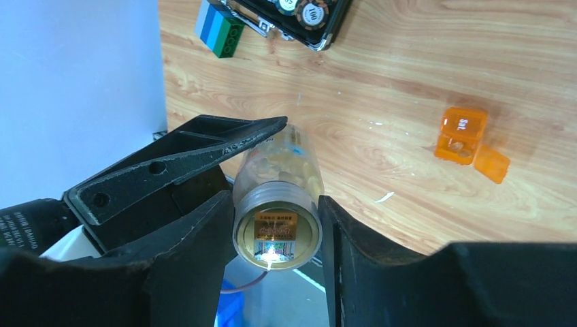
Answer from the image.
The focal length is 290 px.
What's the depth to the box at (461, 133) in metres? Digits only.
0.310
Which is the closer of the two, the spot at pixel (350, 153) or the spot at pixel (167, 78)?
spot at pixel (350, 153)
Could you work out the distance between the spot at pixel (242, 103) and the box at (461, 133) in metres? Digits only.
0.360
How far off is the spot at pixel (424, 96) from whoever took this picture in metres? Digits only.
0.343
Give the depth of the spot at pixel (437, 180) relative to the camera. (in metres) Digits only.
0.363
What distance separates the spot at pixel (236, 229) from the spot at pixel (437, 180) in metres? Digits only.
0.316
